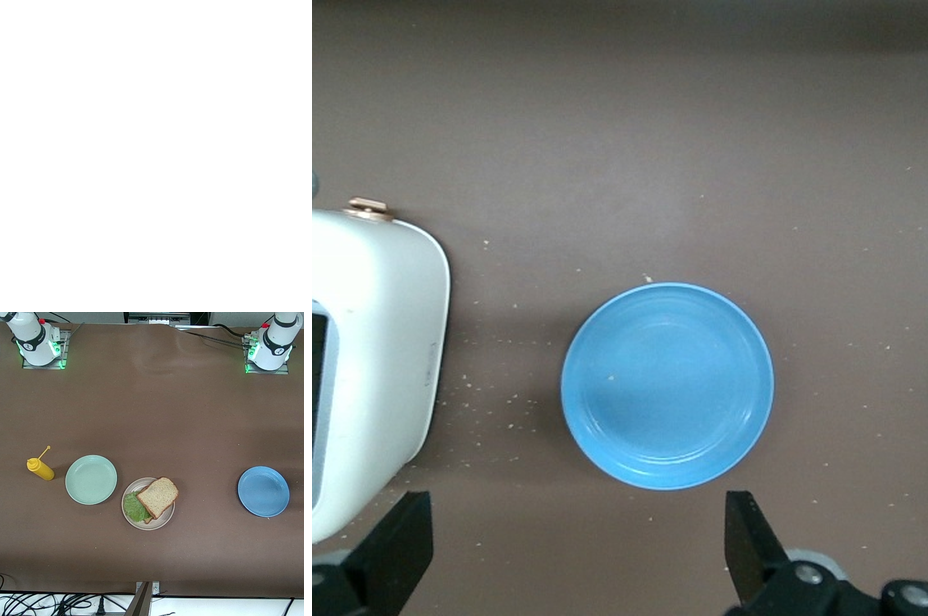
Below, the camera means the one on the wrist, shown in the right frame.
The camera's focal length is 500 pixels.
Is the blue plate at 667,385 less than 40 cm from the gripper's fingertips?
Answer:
yes
